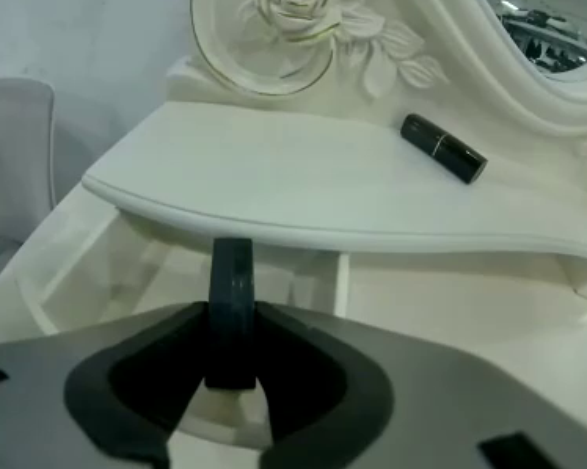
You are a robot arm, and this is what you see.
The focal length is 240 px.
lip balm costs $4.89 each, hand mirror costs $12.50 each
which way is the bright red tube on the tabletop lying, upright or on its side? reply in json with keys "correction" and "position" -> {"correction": "the tube is black, not bright red", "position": "on its side"}
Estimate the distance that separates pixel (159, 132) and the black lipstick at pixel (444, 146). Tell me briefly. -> Best guess: 22.1 centimeters.
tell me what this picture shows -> a gripper reaches over a white vanity with carved flower decoration, an open drawer area, part of a mirror and a small black tube on its top.
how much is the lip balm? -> $4.89 each
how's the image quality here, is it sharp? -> it's a bit soft and grainy, though the main things are still easy to make out.
